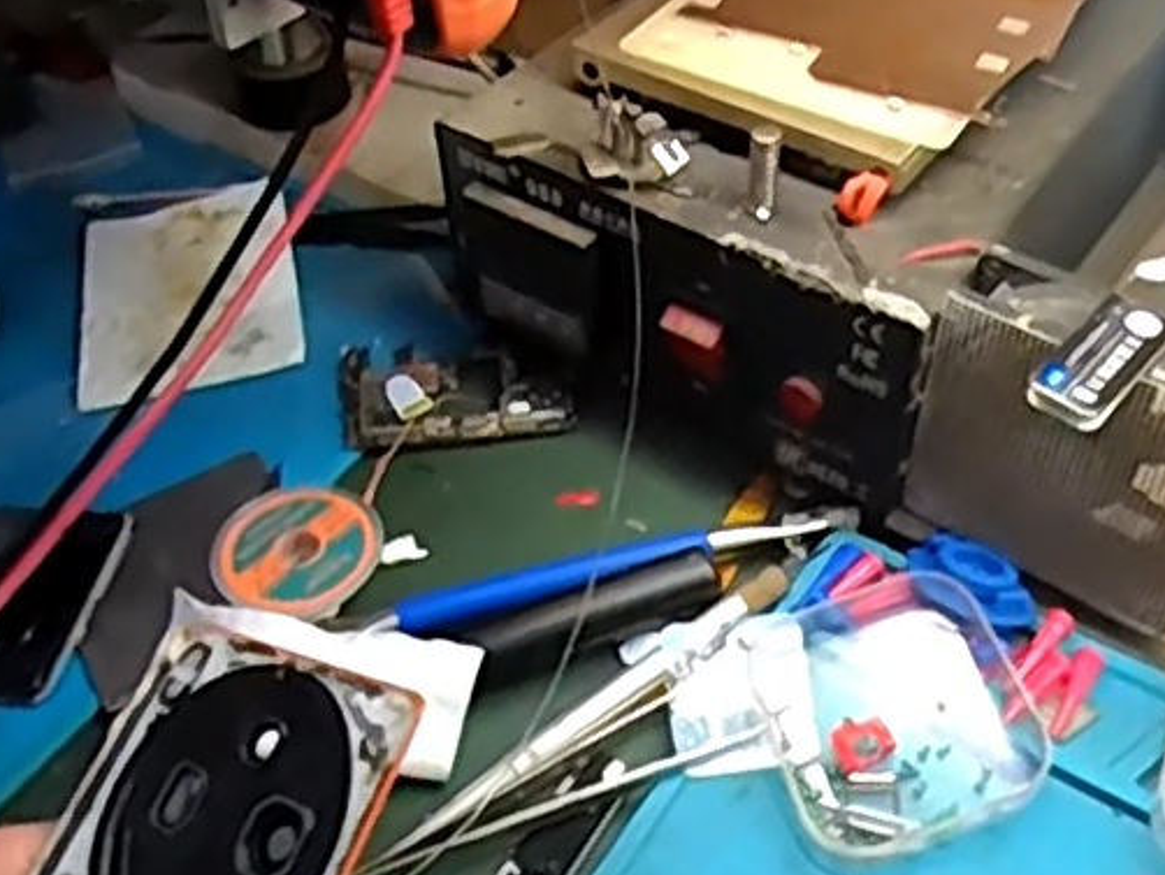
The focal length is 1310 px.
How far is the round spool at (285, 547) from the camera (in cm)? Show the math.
Edges: (210, 555), (381, 555)
Real size ≈ 4.8 cm
Size in pixels = 381 - 210 = 171 px
Distance from the camera = focal length * real size / size in pixels = 1310 * 4.8 / 171 = 36.8 cm
